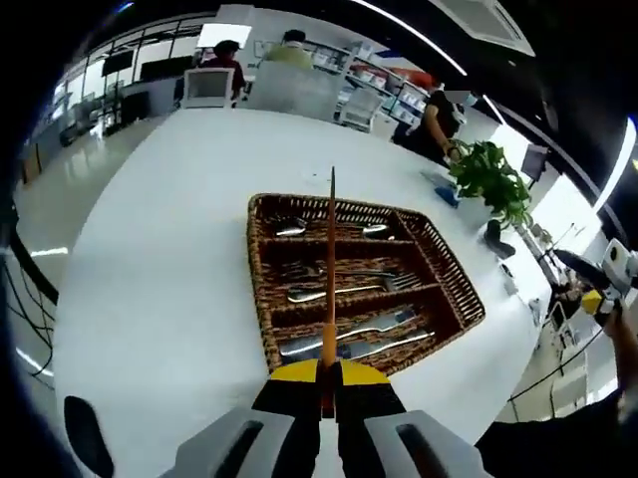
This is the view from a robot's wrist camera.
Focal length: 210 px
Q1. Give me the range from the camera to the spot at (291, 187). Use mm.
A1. 384

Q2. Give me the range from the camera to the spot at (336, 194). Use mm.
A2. 426

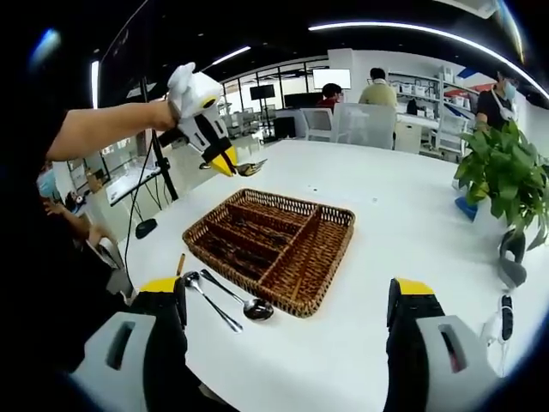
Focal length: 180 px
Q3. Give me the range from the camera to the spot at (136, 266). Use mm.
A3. 366

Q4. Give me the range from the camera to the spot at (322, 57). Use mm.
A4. 4150

